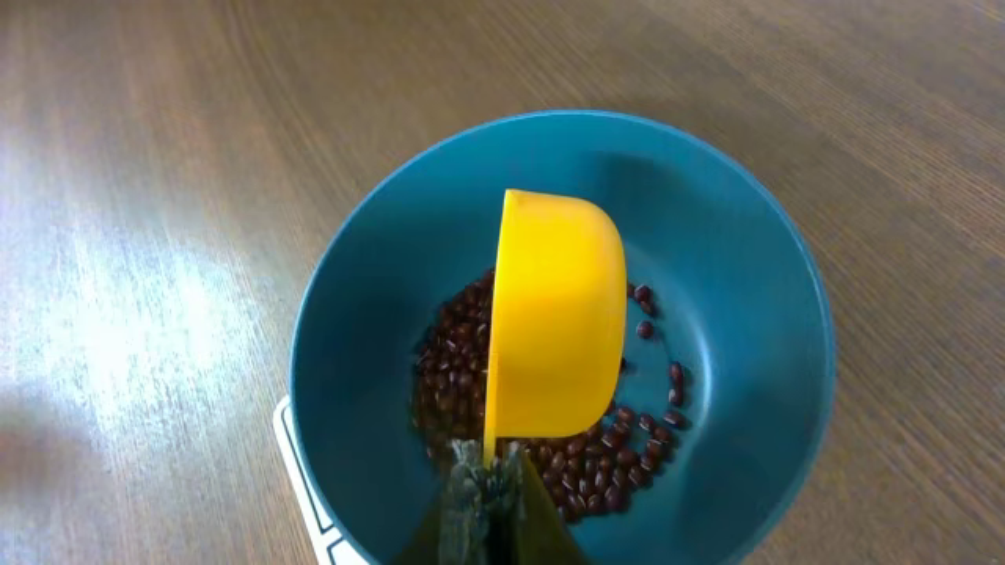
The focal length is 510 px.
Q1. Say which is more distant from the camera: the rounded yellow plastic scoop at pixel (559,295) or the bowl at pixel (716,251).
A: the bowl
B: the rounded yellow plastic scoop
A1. A

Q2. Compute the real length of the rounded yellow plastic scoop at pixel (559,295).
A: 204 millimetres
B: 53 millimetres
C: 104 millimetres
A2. B

